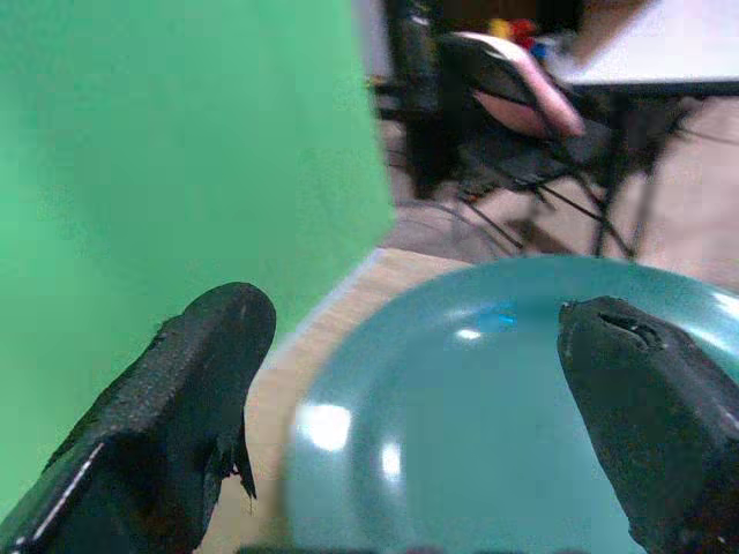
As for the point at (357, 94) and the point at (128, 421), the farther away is the point at (357, 94).
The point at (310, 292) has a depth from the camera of 0.315 m.
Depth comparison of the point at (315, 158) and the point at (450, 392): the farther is the point at (315, 158).
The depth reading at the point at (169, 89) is 0.211 m.
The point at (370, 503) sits 0.194 m from the camera.
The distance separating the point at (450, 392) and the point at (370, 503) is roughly 0.067 m.
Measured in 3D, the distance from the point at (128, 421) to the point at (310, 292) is 0.256 m.
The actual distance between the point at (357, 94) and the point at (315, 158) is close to 0.057 m.
